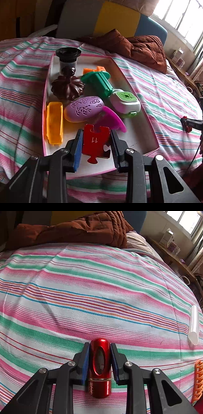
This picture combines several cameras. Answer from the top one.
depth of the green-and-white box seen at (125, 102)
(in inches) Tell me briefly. The green-and-white box seen at (125, 102) appears at a camera distance of 6.4 in.
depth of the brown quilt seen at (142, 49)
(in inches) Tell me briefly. The brown quilt seen at (142, 49) appears at a camera distance of 16.2 in.
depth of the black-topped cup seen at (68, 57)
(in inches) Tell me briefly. The black-topped cup seen at (68, 57) appears at a camera distance of 7.2 in.
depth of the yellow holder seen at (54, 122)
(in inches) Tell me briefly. The yellow holder seen at (54, 122) appears at a camera distance of 5.6 in.
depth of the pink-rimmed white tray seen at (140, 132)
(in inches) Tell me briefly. The pink-rimmed white tray seen at (140, 132) appears at a camera distance of 7.4 in.
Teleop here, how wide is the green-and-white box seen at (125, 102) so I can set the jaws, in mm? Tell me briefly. The green-and-white box seen at (125, 102) is roughly 64 mm across.
